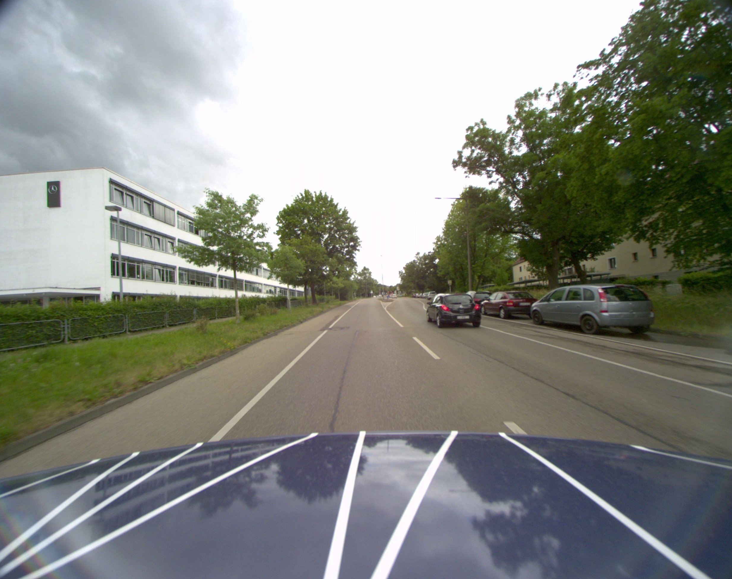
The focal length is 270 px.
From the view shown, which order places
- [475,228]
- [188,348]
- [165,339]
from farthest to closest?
[475,228] → [165,339] → [188,348]

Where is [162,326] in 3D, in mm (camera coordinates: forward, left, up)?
(14367, 10905, -1966)

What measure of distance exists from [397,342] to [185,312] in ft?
46.4

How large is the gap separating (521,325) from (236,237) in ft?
44.1

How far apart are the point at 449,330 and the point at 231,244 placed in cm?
995

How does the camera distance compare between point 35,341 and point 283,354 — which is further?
point 35,341

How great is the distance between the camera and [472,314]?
996 centimetres

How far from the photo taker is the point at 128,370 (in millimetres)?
5337

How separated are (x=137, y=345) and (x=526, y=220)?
80.7 ft

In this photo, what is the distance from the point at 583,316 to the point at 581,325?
328mm

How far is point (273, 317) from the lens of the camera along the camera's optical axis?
15.7 meters

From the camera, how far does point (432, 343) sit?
8519 mm

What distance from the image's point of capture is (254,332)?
10.9 meters

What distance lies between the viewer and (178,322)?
620 inches

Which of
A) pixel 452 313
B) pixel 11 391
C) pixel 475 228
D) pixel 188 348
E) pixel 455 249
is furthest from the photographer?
pixel 455 249

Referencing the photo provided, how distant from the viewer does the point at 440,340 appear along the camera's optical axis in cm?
892

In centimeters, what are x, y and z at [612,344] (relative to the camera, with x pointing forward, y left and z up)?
(777, -700, -156)

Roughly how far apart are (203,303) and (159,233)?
20047 millimetres

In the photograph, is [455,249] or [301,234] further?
[455,249]

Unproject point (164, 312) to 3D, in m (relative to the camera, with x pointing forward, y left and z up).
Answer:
(14.60, 10.95, -1.25)

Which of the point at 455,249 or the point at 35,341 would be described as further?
the point at 455,249

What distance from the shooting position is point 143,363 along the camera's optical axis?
5.90 m

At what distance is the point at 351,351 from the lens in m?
7.97
